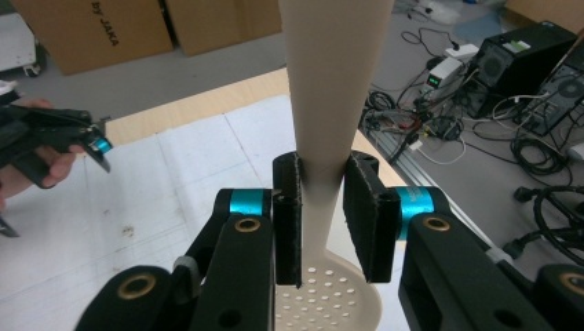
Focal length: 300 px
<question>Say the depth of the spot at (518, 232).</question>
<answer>About 113.7 centimeters.</answer>
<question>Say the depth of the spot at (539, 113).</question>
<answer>About 135.2 centimeters.</answer>
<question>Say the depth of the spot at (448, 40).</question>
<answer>About 191.2 centimeters.</answer>
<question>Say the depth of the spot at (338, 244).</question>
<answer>About 40.3 centimeters.</answer>
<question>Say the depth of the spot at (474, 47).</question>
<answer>About 179.5 centimeters.</answer>
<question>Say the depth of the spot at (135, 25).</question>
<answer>About 164.9 centimeters.</answer>
